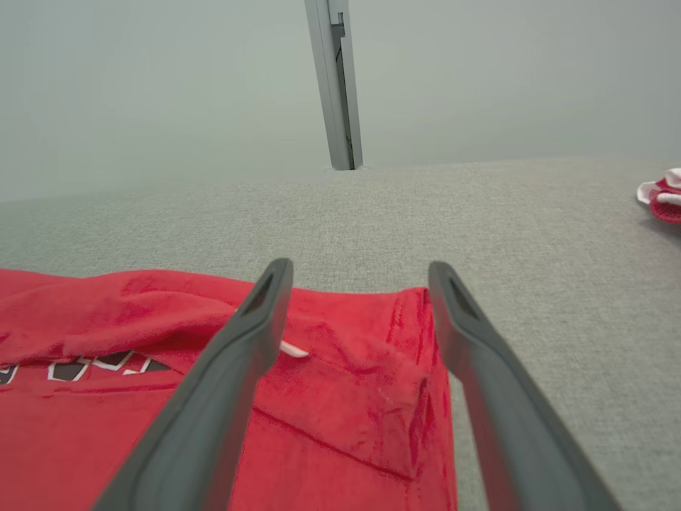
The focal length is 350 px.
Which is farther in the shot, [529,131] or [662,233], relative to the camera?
[529,131]

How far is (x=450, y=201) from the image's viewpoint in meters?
0.298

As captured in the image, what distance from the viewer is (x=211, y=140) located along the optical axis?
0.710 metres

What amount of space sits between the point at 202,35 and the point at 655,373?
732 mm

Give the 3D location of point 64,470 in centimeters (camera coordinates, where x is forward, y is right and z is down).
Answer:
(15.4, -12.0, 9.4)

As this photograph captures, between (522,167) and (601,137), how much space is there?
14.91 inches

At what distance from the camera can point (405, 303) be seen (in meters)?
0.188

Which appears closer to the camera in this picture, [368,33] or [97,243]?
[97,243]

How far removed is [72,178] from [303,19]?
2.098ft

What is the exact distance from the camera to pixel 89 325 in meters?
0.203

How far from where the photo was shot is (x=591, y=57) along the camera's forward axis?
1.691ft

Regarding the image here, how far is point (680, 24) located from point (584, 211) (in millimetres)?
493

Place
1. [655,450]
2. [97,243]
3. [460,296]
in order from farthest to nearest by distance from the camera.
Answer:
1. [97,243]
2. [655,450]
3. [460,296]

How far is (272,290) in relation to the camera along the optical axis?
0.311 ft

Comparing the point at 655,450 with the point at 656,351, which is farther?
the point at 656,351

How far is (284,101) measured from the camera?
2.116 feet

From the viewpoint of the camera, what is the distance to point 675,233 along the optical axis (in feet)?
0.741

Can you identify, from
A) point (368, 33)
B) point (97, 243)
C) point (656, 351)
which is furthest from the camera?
point (368, 33)

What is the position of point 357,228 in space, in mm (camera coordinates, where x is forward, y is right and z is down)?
(279, 14, -22)

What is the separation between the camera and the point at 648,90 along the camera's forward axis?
1.709 ft

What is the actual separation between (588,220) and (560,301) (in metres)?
0.101

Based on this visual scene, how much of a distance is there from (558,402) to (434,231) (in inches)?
5.69

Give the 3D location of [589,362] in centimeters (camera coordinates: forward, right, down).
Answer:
(16.1, 12.2, 5.3)
